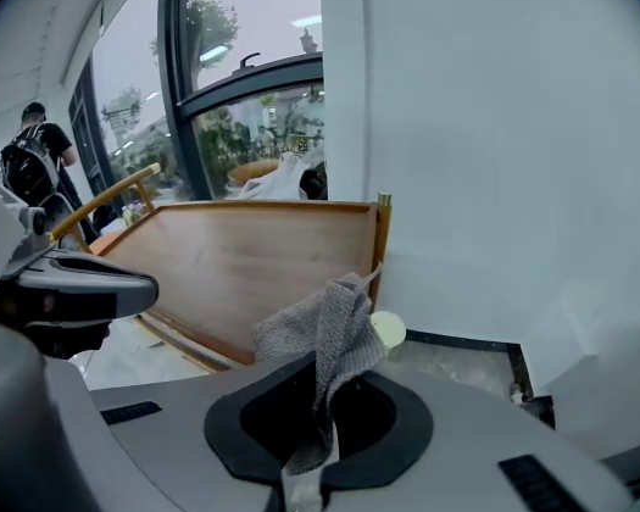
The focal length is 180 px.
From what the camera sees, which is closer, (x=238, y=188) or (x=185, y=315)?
(x=185, y=315)

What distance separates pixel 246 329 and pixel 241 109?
99.5 cm

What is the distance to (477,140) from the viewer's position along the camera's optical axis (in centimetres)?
29.8

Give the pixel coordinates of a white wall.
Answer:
(510, 134)

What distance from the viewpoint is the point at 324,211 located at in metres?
0.320

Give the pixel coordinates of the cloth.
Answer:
(323, 329)

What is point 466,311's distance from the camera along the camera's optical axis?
55.5cm

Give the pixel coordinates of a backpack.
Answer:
[31, 159]

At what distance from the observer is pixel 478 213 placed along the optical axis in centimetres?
38.4

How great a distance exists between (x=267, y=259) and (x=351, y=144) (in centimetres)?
34.8

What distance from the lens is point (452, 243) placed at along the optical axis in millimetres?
452

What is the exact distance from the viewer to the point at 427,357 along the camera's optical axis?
2.200 ft

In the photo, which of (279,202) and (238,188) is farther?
(238,188)

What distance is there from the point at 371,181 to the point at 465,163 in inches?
9.17

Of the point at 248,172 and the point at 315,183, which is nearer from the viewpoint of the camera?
the point at 315,183

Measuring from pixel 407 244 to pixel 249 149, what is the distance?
0.874 m

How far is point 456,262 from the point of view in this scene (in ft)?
1.563

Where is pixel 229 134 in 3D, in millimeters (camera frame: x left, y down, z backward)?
(471, -636, -814)

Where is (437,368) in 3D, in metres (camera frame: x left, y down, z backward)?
(-0.502, 0.482, -0.631)

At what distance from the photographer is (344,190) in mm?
473
